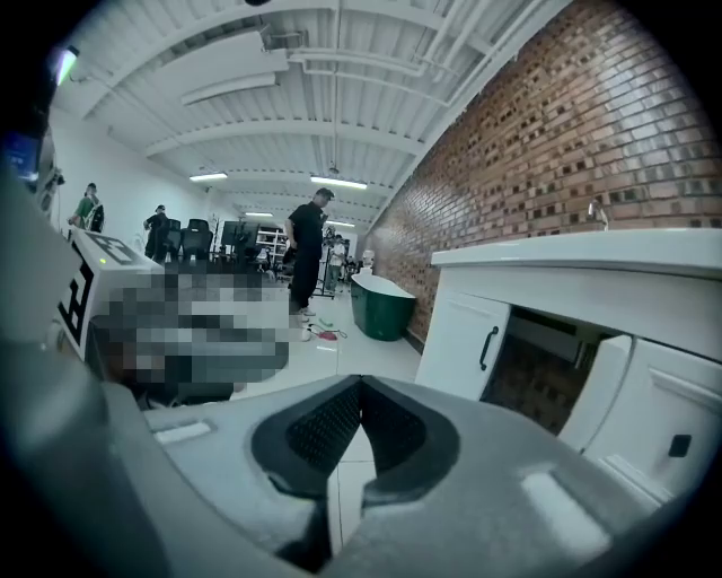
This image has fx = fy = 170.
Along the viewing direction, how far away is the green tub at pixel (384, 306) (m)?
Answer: 1.76
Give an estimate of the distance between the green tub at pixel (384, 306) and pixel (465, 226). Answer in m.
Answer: 1.06
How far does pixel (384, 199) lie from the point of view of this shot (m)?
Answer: 4.23
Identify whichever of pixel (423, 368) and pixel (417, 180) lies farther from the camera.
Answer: pixel (417, 180)
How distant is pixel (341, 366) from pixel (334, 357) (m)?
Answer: 0.13
